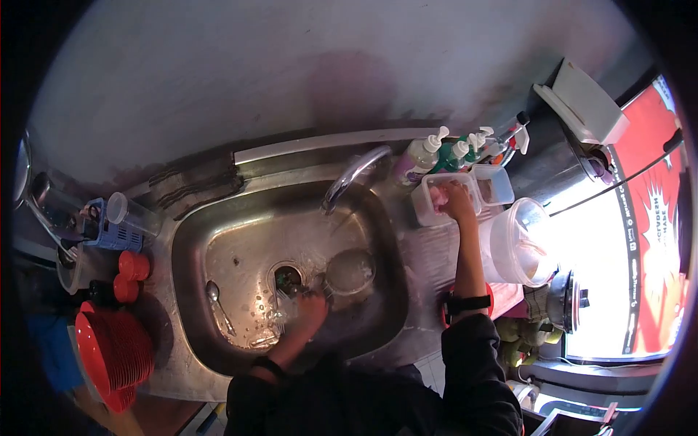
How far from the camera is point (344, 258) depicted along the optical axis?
608 mm

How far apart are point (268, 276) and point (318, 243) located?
0.173 meters

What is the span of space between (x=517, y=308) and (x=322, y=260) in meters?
1.085

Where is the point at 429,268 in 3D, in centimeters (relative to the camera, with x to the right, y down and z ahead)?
(18.6, 11.1, 51.3)

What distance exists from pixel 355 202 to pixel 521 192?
675 millimetres

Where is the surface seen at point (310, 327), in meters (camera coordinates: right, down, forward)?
(-0.094, 0.229, 0.446)

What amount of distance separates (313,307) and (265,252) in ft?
0.743

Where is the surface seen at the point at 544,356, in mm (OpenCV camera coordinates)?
(1286, 892, 865)

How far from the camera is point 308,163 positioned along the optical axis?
51.9cm

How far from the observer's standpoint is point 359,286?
21.43 inches

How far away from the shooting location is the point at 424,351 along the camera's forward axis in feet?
1.499

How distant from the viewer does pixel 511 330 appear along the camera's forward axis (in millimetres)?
1056

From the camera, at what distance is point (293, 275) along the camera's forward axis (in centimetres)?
60.8

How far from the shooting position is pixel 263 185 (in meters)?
0.489

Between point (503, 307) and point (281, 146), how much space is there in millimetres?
736

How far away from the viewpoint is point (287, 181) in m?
0.500

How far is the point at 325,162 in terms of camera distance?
54.0 cm
